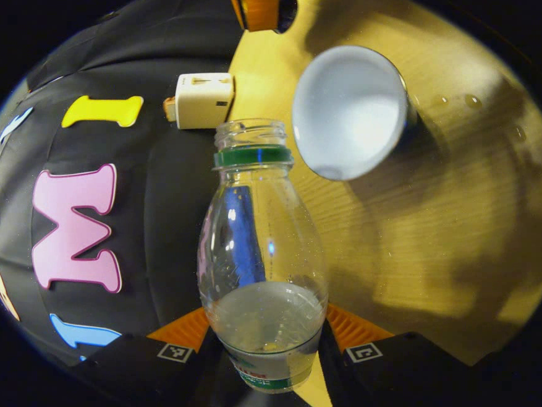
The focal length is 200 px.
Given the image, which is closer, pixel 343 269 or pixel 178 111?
pixel 343 269

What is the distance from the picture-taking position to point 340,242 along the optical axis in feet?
0.487

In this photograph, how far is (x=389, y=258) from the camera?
10.3 centimetres

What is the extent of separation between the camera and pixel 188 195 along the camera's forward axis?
1.527 feet

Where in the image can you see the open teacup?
(348, 112)

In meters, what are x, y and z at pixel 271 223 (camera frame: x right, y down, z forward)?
(0.000, 0.008, 0.072)

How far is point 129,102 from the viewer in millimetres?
426

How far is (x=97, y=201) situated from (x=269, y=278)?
0.504 meters

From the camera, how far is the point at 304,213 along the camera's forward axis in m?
0.082

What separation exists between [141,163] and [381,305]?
56.2cm

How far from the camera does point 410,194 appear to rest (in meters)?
0.088

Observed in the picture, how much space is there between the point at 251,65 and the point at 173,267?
1.784 ft

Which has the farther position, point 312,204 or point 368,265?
point 312,204

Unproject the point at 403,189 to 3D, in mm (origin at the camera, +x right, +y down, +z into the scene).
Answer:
(75, -10, 92)

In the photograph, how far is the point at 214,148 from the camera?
1.784ft

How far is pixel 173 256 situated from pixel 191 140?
36.8 centimetres

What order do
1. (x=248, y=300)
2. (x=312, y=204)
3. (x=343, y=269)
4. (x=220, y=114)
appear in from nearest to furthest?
(x=248, y=300) < (x=343, y=269) < (x=312, y=204) < (x=220, y=114)

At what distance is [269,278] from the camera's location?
0.070m
